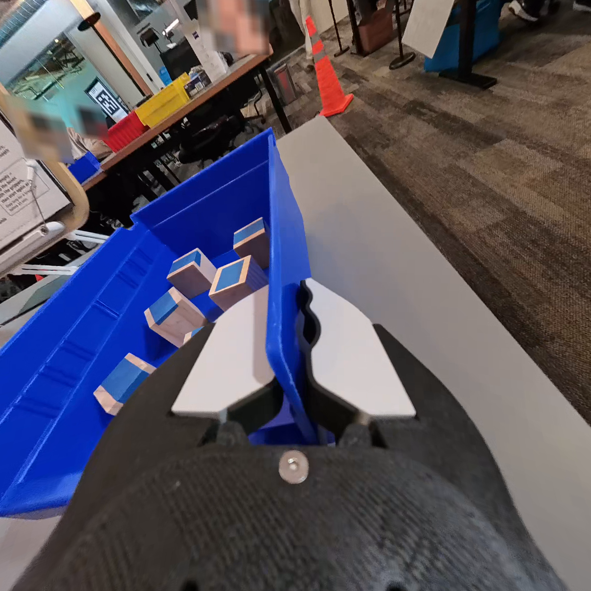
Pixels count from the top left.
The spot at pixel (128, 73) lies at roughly 4.826 meters from the camera.
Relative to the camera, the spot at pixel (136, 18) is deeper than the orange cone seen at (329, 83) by 2.577 meters.
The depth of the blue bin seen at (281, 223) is 0.139 meters.
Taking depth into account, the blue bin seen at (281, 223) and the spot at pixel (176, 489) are 0.121 meters apart.
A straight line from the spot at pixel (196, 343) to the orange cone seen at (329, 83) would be 3.040 meters long.
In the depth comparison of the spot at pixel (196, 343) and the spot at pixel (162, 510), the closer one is the spot at pixel (162, 510).
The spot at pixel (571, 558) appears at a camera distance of 0.107 meters.
